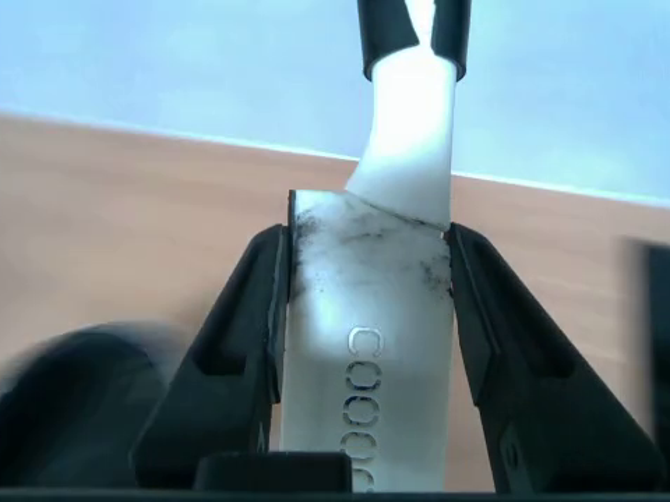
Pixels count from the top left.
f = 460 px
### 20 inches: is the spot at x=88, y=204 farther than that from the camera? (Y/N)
Y

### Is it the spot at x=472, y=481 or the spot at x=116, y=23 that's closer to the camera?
spot at x=472, y=481

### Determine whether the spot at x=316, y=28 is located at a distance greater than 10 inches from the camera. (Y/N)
Y

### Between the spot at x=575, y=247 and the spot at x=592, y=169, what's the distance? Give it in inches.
3.8

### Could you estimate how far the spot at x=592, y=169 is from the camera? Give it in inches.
21.7

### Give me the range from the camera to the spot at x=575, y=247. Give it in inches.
22.3

